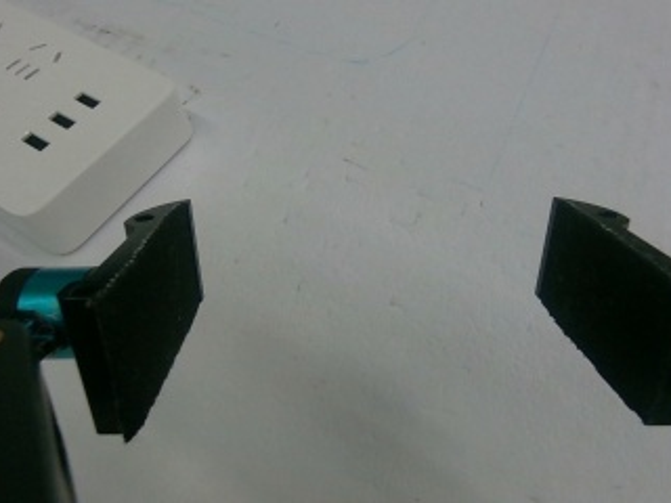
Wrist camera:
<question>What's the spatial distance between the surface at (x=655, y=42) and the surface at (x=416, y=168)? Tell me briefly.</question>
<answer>They're about 15.8 cm apart.</answer>
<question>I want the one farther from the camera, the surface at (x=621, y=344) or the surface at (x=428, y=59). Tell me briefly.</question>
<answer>The surface at (x=428, y=59) is the farther one.</answer>
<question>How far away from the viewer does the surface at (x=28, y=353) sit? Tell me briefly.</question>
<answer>6.4 cm, roughly.</answer>
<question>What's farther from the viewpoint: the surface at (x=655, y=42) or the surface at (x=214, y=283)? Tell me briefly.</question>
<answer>It's the surface at (x=655, y=42).</answer>
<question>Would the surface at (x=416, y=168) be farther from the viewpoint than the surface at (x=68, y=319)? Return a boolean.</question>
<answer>true</answer>
